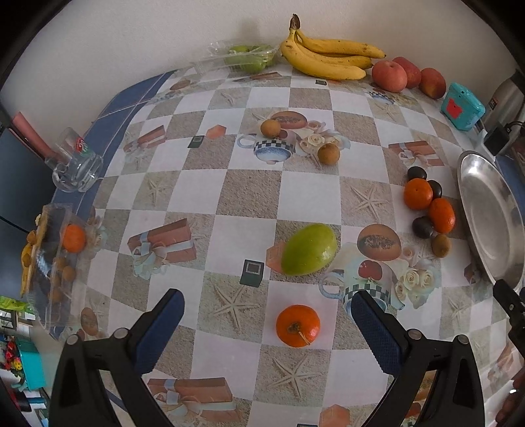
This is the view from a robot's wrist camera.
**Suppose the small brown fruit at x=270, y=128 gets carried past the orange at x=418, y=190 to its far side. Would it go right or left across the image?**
right

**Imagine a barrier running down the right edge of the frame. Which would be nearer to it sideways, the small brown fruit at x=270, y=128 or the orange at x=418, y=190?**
the orange

